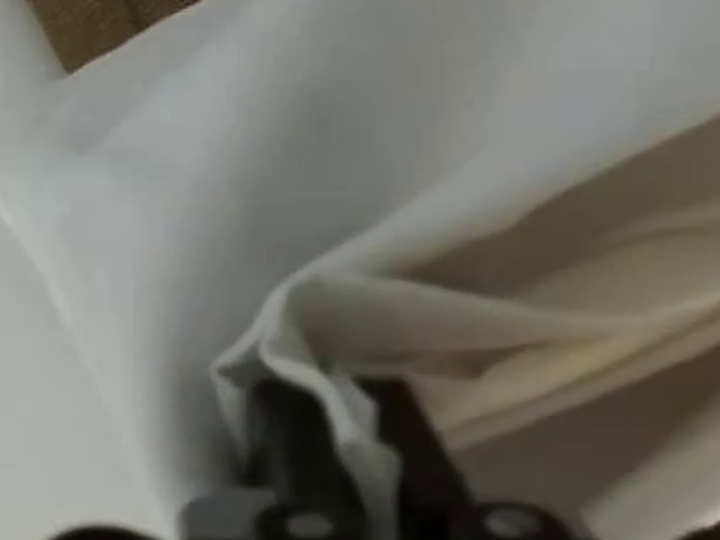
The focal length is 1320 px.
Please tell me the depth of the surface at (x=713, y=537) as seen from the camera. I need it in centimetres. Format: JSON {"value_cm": 13.1}
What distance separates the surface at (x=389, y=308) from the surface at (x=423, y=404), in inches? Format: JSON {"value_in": 0.6}
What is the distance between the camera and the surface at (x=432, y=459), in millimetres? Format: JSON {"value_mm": 148}
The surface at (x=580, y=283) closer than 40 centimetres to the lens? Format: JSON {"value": true}
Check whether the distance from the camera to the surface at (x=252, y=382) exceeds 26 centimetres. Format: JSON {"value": false}
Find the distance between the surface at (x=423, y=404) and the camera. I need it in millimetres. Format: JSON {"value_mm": 178}
